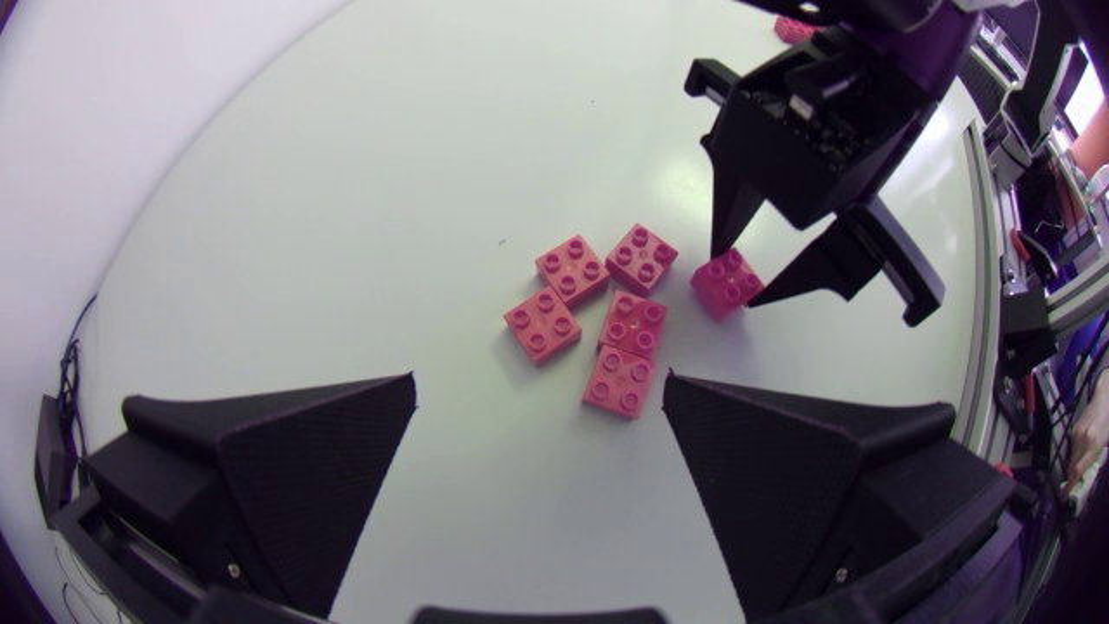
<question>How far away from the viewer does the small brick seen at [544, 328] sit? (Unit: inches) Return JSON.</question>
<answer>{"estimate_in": 8.2}</answer>
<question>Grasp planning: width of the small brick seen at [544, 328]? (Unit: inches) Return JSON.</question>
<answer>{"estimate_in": 1.2}</answer>
